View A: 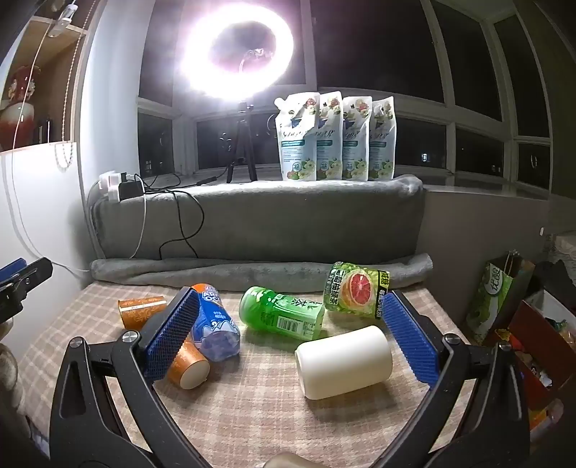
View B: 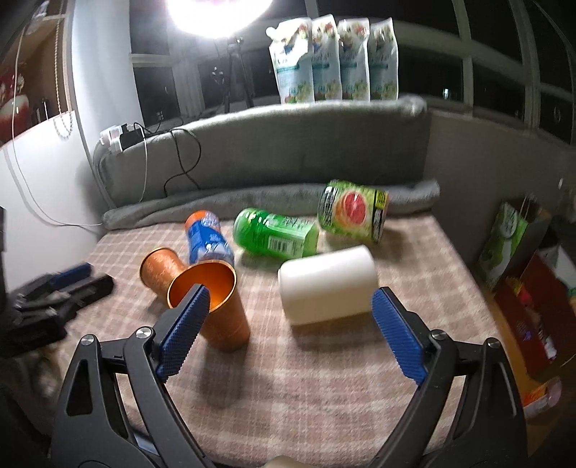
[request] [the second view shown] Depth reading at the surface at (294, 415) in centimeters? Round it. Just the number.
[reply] 15
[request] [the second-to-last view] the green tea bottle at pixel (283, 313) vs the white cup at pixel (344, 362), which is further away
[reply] green tea bottle
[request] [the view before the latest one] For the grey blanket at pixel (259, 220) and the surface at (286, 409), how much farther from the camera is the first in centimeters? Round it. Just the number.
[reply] 24
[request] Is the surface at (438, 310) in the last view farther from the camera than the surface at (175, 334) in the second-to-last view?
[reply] yes
